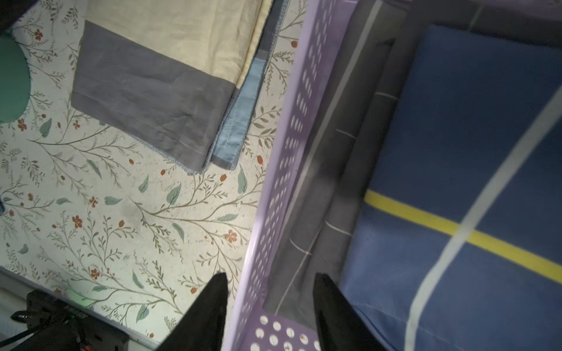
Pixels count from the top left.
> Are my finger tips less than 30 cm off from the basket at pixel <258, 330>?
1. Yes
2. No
1.
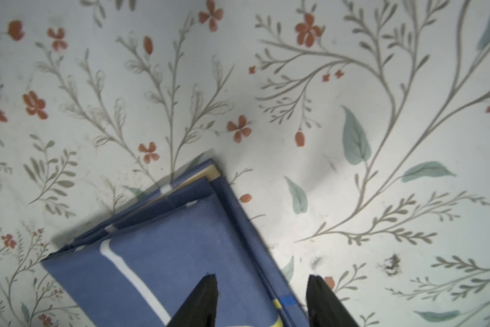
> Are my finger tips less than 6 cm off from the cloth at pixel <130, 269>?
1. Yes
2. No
2.
